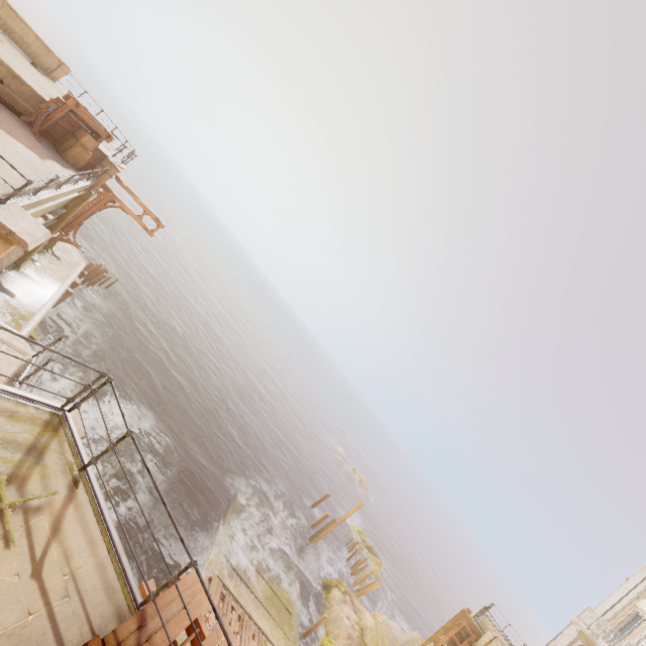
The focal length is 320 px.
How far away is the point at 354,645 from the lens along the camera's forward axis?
19328mm

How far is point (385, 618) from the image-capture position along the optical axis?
25.2 m

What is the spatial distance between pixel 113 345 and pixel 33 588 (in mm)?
23143

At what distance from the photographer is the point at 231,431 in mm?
30797

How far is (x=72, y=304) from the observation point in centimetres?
2261

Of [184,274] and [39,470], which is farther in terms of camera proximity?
[184,274]

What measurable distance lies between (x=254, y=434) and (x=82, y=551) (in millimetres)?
32474

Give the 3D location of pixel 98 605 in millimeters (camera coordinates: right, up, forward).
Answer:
(-2898, -3640, 4168)

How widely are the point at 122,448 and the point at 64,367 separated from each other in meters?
5.74

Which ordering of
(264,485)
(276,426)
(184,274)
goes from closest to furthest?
(264,485)
(276,426)
(184,274)

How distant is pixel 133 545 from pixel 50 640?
13128 mm

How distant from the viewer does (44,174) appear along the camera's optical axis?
10961mm

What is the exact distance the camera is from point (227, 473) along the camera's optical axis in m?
25.0

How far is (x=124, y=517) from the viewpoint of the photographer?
1448 cm

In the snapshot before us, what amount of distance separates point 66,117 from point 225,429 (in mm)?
24808

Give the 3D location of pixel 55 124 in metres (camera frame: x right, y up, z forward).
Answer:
(-11.19, 8.29, 13.49)

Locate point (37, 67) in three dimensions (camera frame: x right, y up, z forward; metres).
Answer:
(-14.24, 12.77, 16.12)

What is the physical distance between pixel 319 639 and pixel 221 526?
9.39m

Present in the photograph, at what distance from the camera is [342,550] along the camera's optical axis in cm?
3434

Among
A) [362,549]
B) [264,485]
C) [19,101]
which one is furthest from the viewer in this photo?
[362,549]

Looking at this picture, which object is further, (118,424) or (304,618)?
(304,618)

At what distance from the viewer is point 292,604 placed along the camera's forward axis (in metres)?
19.4
